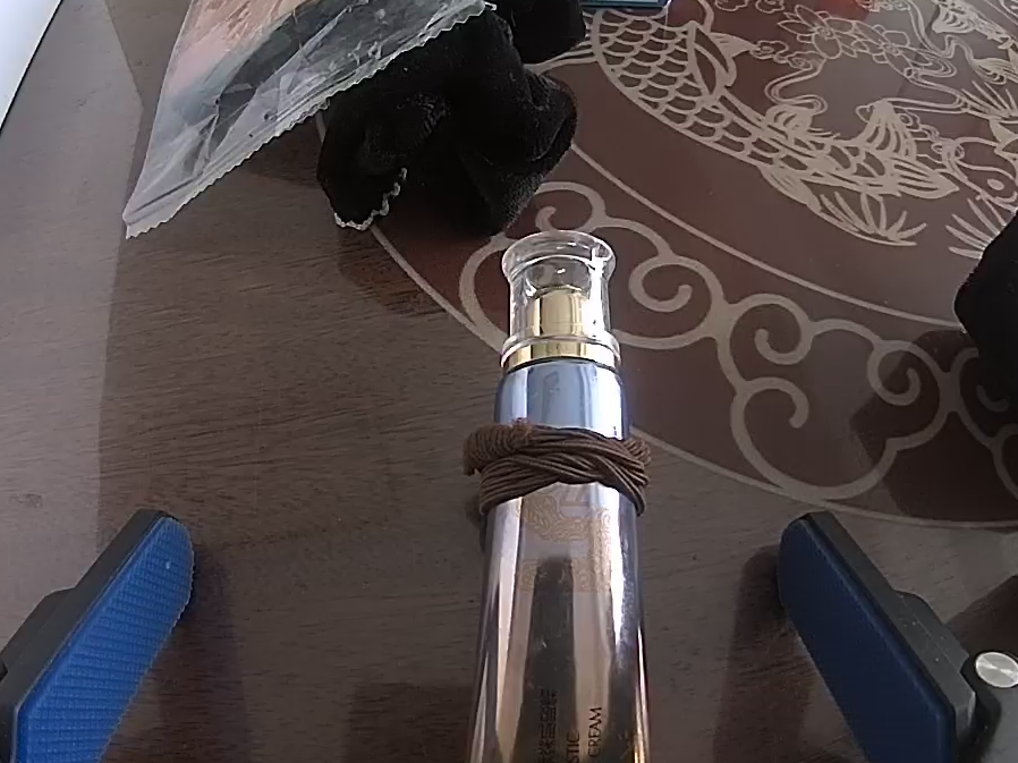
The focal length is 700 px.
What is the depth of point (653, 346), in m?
0.138
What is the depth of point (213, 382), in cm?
13.3
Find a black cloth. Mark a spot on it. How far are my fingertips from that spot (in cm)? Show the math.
Where the fingertips would meet: pixel (479, 501), depth ≈ 13.1 cm
Black cloth: pixel (463, 128), depth ≈ 13.4 cm
Ahead = object depth - fingertip depth = 13.4 - 13.1 = 0.3 cm
Right of the fingertips ≈ -0.3 cm
Down from the fingertips ≈ -7.2 cm
Straight-line distance = sqrt(ahead^2 + right^2 + down^2) = sqrt(0.3^2 + (-0.3)^2 + (-7.2)^2) = 7.2 cm
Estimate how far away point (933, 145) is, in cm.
17.8
